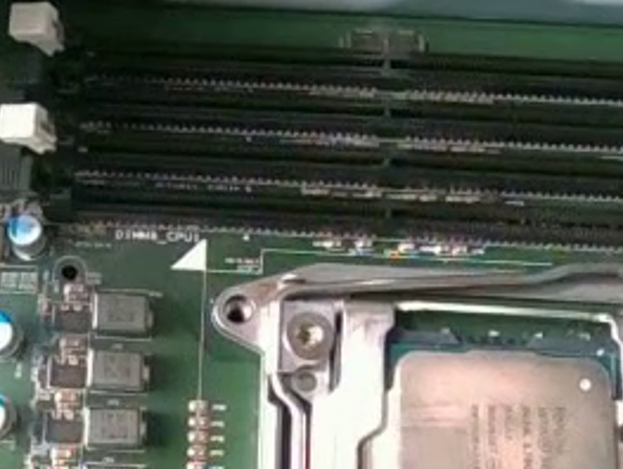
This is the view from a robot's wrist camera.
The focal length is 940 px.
<question>Compute the depth difference, point <434, 3> minus point <155, 387>.</question>
<answer>around 2.6 centimeters</answer>
<question>In this picture, how far from the camera is point <271, 448>?</question>
<answer>around 16.7 centimeters</answer>
<question>Tell me how far into the scene point <50, 446> sits, measured from the camera.</question>
<answer>around 16.5 centimeters</answer>
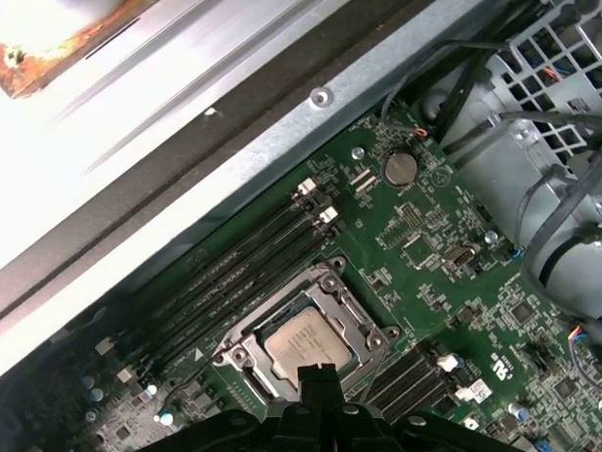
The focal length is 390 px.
<question>In this picture, how far from the camera is point <556, 10>?</question>
<answer>around 19.2 centimeters</answer>
<question>Tell me how far into the scene point <523, 404> sits, measured from the camera.</question>
<answer>around 24.8 centimeters</answer>
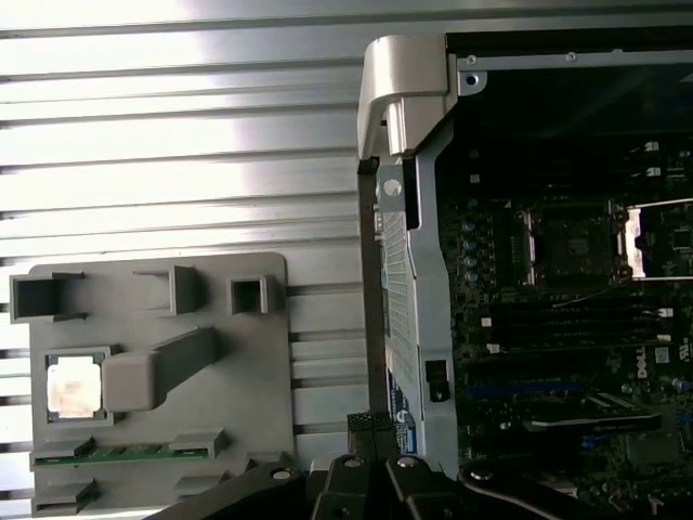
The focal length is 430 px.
<question>In this picture, how far from the camera is point <345, 273>?</question>
<answer>around 37.3 centimeters</answer>
<question>Tell me how far into the scene point <376, 323> sits, measured from the camera.</question>
<answer>around 35.6 centimeters</answer>
